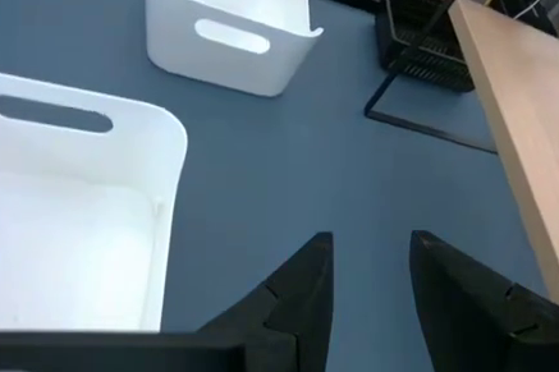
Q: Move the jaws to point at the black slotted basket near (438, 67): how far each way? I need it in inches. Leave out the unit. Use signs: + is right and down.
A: (4.3, -0.2)
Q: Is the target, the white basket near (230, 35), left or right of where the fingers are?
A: left
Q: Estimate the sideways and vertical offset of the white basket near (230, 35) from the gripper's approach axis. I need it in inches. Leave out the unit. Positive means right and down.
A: (-3.5, -1.8)
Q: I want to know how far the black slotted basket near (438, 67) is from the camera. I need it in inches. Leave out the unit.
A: 18.5
